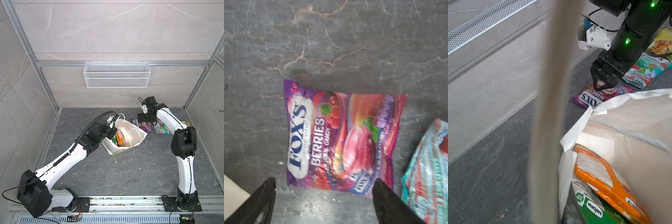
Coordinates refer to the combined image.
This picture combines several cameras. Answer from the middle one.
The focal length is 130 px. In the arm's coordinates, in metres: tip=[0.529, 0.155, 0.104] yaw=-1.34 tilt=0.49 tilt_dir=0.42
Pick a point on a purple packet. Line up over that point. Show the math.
Purple packet: pixel (343, 139)
Going straight down, the gripper lands at: (328, 158)
Offset right in the picture ≈ 0.018 m
Offset up in the picture ≈ 0.021 m
Picture right, in the arm's axes = (cos(yaw), sin(yaw)) = (cos(-1.34), sin(-1.34)) = (0.229, -0.973)
Picture up, in the arm's axes = (-sin(yaw), cos(yaw)) = (0.973, 0.229)
Move = offset right × picture right + offset up × picture up = 0.018 × (0.229, -0.973) + 0.021 × (0.973, 0.229) = (0.025, -0.013) m
Target = tip + move = (0.529, 0.155) + (0.025, -0.013) = (0.554, 0.142) m
Distance to move = √(0.025² + (-0.013)²) = 0.028 m
Already lined up (within 0.02 m)? 0.028 ≥ 0.02, so no
